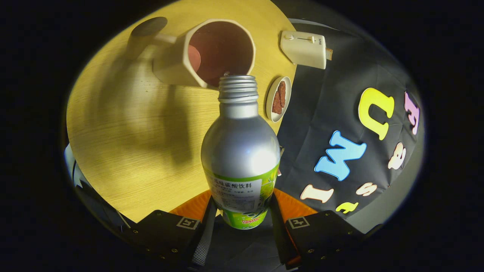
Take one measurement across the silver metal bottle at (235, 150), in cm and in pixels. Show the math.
True size ≈ 5.8 cm
Opposite edges: (202, 144), (279, 158)
Size in pixels = √((279 − 202)² + (158 − 144)²) = 78 px
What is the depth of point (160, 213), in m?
0.065
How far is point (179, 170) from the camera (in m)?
0.257
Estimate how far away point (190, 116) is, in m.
0.227
